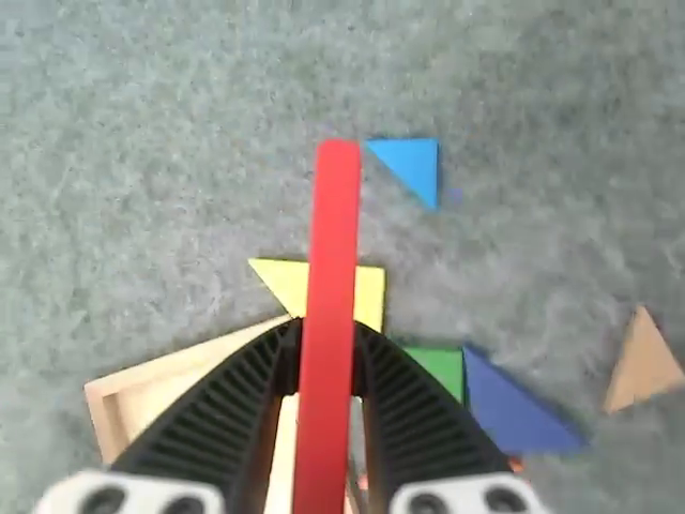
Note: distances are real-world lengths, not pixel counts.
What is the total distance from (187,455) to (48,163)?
252mm

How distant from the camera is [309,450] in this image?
0.096 meters

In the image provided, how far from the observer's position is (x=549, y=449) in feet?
0.707

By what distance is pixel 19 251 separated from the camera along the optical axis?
0.276m

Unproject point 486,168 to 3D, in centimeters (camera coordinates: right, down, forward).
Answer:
(6.3, -4.2, 22.8)

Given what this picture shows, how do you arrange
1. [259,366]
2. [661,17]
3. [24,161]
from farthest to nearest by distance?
[24,161]
[661,17]
[259,366]

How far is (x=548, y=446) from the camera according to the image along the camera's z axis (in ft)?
0.708

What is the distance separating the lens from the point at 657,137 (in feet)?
0.700

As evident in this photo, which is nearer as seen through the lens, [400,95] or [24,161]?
[400,95]

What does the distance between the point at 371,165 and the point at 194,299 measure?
11.7 cm

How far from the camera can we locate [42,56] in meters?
0.277

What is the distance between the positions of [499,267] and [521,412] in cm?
6.7

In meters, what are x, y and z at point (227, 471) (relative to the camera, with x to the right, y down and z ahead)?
(-0.020, 0.035, 0.079)

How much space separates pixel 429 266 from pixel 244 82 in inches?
5.29

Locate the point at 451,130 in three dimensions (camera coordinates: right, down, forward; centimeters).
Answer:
(4.7, -6.1, 23.2)

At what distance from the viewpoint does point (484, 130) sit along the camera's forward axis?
0.750 ft

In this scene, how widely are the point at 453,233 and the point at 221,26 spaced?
0.162 m

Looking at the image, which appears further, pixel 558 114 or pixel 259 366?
pixel 558 114

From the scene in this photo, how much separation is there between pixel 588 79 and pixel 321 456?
206 mm

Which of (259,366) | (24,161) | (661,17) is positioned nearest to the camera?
(259,366)

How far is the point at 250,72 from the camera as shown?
0.251m

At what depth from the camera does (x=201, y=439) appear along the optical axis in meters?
0.085

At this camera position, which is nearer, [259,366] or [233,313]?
[259,366]
